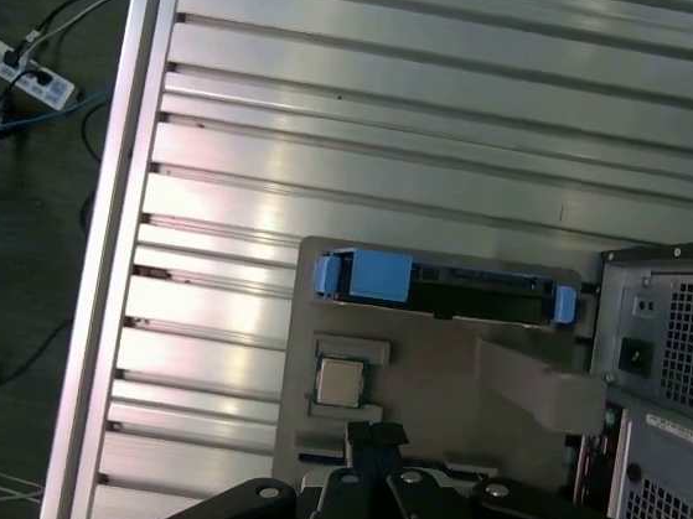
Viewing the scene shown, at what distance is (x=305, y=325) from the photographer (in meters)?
0.367

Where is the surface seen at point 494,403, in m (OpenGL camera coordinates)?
(0.112, -0.109, -0.373)

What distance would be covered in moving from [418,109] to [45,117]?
3.788 feet

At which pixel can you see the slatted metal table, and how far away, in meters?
(443, 102), 0.386 meters

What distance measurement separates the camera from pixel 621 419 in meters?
0.326

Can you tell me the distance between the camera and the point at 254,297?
14.79 inches

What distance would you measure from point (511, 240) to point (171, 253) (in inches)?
10.34

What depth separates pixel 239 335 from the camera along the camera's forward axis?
1.228ft

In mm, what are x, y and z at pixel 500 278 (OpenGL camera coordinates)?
(71, -9, -227)

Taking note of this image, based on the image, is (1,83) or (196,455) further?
(1,83)

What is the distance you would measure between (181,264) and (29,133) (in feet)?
3.604

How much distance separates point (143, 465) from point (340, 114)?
30.8 cm

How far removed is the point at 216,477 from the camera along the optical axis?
37.0cm

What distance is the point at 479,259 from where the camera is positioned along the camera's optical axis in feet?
1.247

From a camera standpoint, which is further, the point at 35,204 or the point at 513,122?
the point at 35,204

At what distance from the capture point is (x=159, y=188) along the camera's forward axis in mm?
376

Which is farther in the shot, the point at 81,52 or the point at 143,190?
the point at 81,52

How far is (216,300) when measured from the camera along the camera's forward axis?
1.229 ft

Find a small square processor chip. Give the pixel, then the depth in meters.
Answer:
[340,382], 0.355 meters
